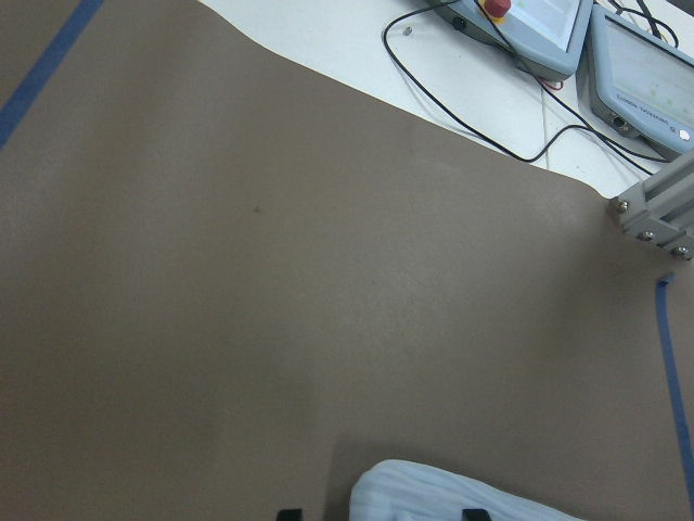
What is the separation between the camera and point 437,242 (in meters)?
0.297

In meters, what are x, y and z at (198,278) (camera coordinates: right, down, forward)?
(-0.069, 0.007, 0.233)

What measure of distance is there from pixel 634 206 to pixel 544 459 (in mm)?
197

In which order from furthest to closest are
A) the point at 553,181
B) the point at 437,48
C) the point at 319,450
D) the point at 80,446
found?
1. the point at 437,48
2. the point at 553,181
3. the point at 319,450
4. the point at 80,446

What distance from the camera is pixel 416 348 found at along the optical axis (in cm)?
25.9

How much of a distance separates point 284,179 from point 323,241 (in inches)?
1.64

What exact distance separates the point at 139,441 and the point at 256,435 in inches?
1.79

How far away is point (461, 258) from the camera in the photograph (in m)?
0.298

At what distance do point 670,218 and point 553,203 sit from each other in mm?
79

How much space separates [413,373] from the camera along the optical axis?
9.93 inches

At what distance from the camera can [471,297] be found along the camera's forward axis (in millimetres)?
288

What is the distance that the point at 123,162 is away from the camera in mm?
245

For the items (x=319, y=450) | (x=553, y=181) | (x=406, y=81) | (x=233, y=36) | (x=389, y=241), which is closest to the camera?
(x=319, y=450)

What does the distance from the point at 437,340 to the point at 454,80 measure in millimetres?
386

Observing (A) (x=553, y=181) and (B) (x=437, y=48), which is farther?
(B) (x=437, y=48)

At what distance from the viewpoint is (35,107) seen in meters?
0.240

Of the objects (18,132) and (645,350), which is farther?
(645,350)

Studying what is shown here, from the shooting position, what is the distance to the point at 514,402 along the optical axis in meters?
0.267

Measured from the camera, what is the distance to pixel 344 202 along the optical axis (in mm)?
285

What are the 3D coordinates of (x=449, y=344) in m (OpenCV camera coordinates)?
(0.054, 0.043, 0.268)

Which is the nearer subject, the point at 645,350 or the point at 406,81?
the point at 645,350

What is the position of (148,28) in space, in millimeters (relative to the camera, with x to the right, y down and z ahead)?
(-114, -134, 287)

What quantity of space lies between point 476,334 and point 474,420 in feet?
0.155
